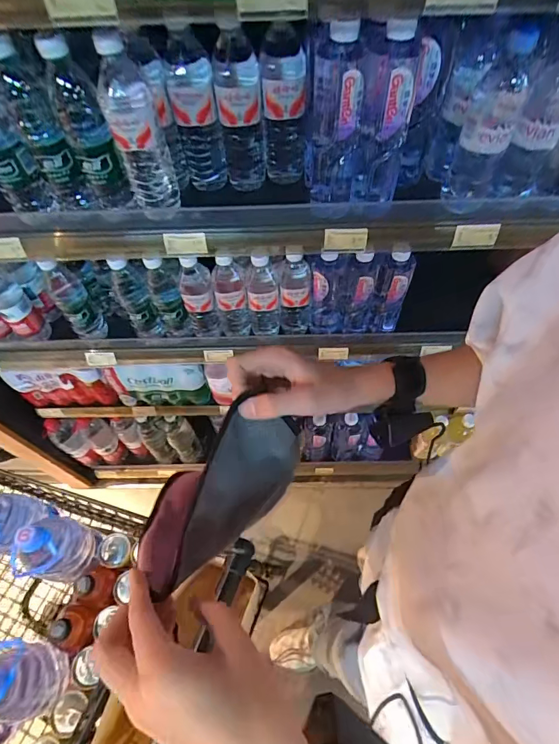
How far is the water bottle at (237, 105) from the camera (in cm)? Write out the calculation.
Edge pixels: (230, 22), (249, 192)
Real span: about 24.8 cm
Apparent span = sqrt((249 - 230)^2 + (192 - 22)^2) = 171 px
Focal length: about 400 px
Distance from the camera = focal length * real span / apparent span = 400 * 24.8 / 171 = 58.0 cm
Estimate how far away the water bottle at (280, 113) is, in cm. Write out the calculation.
Edge pixels: (280, 22), (291, 183)
Real span: about 23.4 cm
Apparent span = sqrt((291 - 280)^2 + (183 - 22)^2) = 161 px
Distance from the camera = focal length * real span / apparent span = 400 * 23.4 / 161 = 58.1 cm
